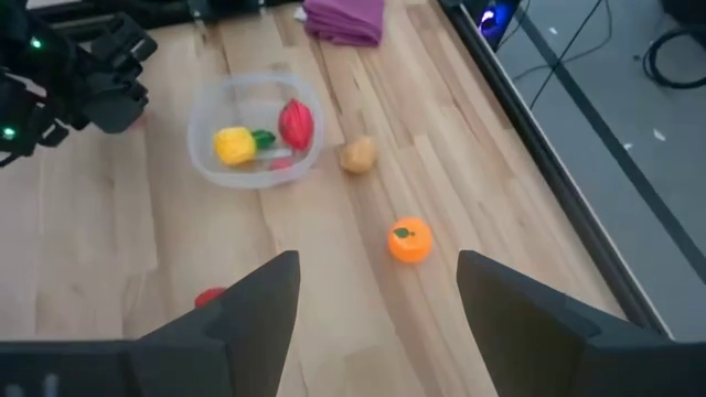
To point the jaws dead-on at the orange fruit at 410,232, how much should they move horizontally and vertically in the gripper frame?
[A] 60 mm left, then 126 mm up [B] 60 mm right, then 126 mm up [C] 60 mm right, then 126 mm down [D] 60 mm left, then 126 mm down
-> C
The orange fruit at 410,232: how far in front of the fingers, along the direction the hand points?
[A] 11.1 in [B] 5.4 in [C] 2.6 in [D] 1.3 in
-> A
